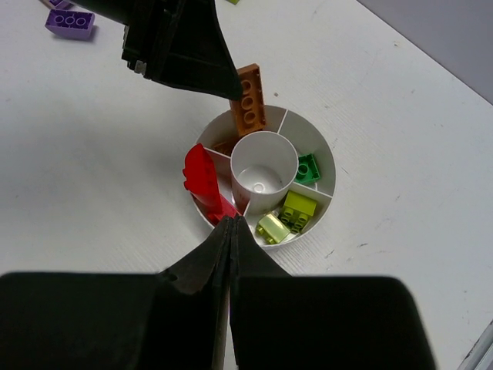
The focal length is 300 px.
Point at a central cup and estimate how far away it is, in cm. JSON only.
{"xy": [264, 157], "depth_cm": 33.5}
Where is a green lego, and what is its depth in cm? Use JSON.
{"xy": [298, 208], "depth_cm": 30.7}
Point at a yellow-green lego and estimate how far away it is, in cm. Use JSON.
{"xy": [271, 229], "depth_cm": 31.7}
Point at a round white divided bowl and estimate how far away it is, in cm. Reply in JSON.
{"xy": [256, 177], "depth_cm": 36.6}
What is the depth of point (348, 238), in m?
0.377
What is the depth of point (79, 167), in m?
0.394
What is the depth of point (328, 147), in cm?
30.8
